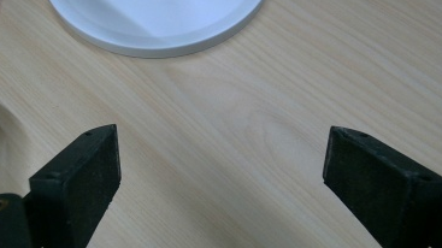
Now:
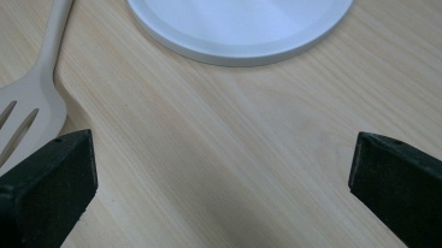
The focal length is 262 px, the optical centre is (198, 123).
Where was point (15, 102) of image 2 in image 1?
out of view
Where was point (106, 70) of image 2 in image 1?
[34, 73]
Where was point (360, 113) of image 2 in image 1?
[284, 90]
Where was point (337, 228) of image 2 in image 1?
[268, 198]
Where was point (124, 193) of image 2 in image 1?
hidden
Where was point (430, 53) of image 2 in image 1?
[342, 30]
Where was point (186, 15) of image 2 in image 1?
[110, 11]
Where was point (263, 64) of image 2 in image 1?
[190, 53]
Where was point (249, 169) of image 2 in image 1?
[183, 154]
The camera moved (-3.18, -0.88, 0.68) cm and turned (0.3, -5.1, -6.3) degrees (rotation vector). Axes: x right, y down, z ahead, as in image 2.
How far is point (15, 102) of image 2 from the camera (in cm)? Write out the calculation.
Same point in image 1: out of view, so can't triangulate
Estimated depth ≈ 18.1 cm
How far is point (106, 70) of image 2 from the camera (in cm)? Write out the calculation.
Same point in image 1: (34, 73)
Lens distortion: small
Corrected for the turn = (34, 73) rotated by (-0.3, 5.1, 6.3) degrees = (71, 61)
Disparity in x = 71 − 106 = -35 px
Pixels from centre = 71 − 198 = -127 px
Depth = (focal length × move right − pixels from centre × move ahead) / disparity = (262 × (-3.18) − (-127) × 0.68) / (-35) = (-833.16 − (-86.36)) / (-35) = -746.8 / (-35) = 21.3 cm
